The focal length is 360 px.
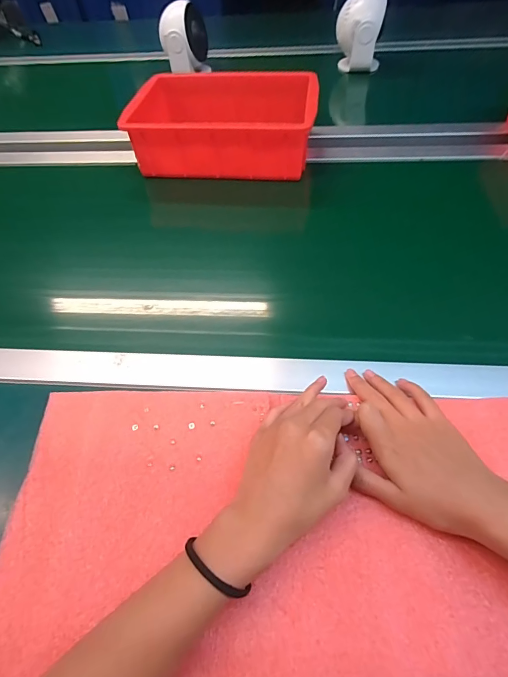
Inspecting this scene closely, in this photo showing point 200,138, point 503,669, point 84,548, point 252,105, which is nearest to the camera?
point 503,669

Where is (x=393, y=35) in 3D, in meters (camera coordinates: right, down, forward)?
(0.576, -1.255, 1.496)

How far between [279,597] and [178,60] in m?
1.015

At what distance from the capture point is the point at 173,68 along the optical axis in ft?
2.748

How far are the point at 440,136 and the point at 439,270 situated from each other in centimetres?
24.5

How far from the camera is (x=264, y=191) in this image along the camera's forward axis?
64.1 cm

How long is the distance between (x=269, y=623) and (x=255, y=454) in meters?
0.111

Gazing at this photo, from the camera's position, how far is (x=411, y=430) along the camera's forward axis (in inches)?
11.68

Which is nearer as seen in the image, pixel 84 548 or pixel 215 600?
pixel 215 600

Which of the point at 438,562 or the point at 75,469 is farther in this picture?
the point at 75,469

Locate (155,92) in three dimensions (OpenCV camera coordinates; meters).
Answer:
(-0.183, -0.456, 0.669)

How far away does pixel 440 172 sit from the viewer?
2.156ft

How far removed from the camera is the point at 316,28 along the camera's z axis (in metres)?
1.905

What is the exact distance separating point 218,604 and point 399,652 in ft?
0.399

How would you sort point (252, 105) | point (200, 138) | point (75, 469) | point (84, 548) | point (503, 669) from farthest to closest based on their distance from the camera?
point (252, 105) → point (200, 138) → point (75, 469) → point (84, 548) → point (503, 669)

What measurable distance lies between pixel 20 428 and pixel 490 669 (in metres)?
0.423

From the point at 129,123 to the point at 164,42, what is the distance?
42.2 centimetres

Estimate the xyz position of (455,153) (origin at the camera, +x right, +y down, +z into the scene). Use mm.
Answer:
(350, -322, 628)

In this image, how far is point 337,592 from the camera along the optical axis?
0.256m

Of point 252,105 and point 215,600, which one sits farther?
point 252,105

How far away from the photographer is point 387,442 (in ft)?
0.952

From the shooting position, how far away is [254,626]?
0.813 feet

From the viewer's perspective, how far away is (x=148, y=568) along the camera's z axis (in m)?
0.273
